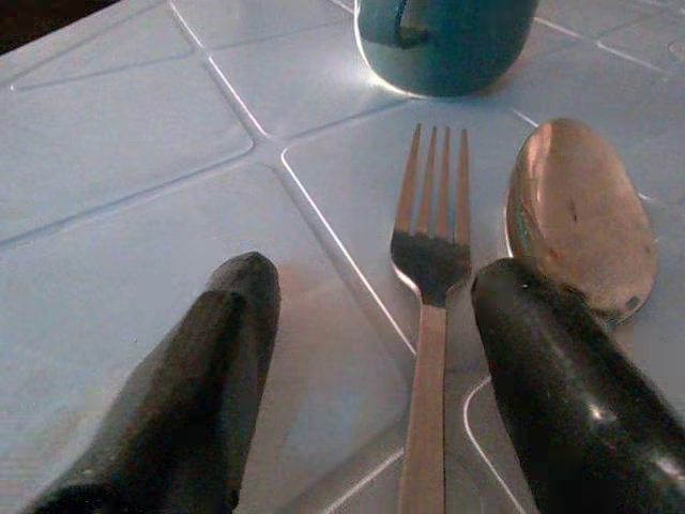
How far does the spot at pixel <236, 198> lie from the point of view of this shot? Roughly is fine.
0.14 meters
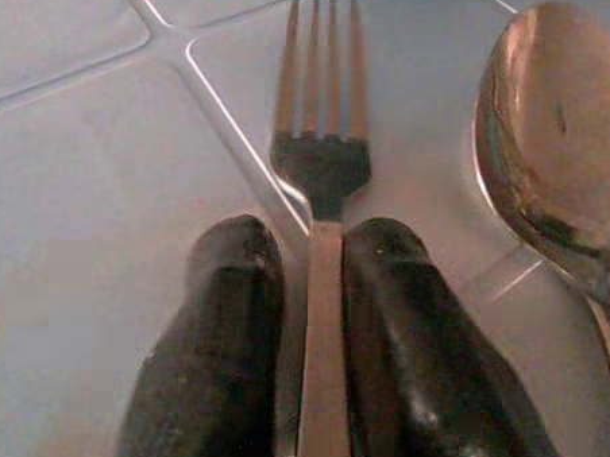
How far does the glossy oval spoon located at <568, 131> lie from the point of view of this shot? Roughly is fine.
0.12 meters
